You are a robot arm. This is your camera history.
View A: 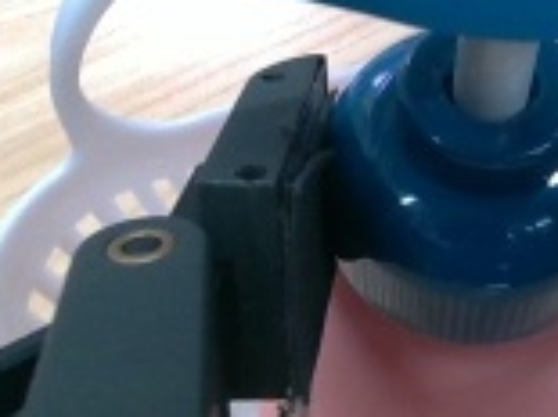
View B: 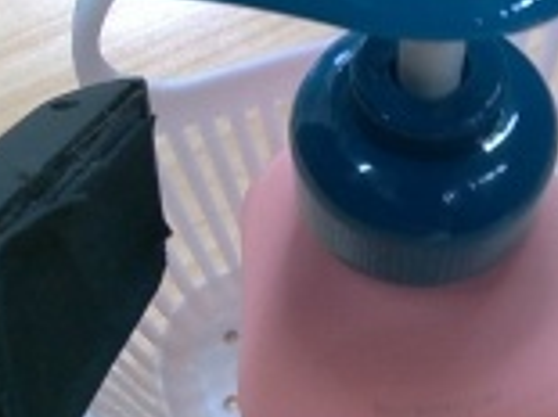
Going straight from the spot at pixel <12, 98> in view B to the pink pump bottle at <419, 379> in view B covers 8 inches.
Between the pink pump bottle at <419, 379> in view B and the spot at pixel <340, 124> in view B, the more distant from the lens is the pink pump bottle at <419, 379> in view B.
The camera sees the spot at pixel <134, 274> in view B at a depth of 4 inches.
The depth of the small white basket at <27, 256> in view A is 6 inches.
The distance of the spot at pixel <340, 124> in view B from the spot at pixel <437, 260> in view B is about 1 inch.
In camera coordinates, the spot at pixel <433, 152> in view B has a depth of 4 inches.
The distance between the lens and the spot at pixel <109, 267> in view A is 3 inches.
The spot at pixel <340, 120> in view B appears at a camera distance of 4 inches.
